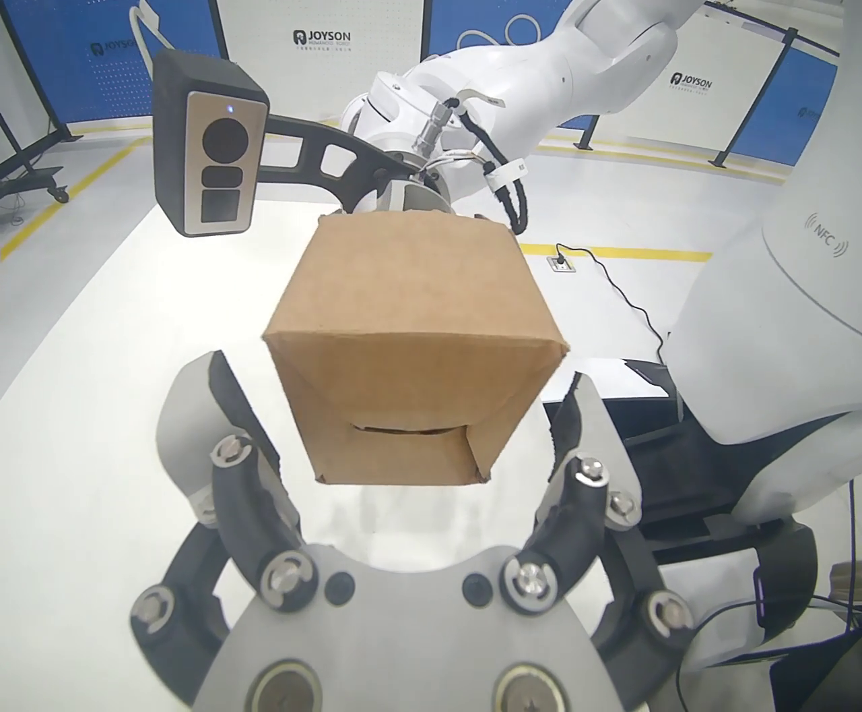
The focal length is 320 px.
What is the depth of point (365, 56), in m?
2.257
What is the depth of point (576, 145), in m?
2.833
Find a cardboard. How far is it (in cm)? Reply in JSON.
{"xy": [414, 340], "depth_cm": 8.6}
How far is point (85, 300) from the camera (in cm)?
40.4
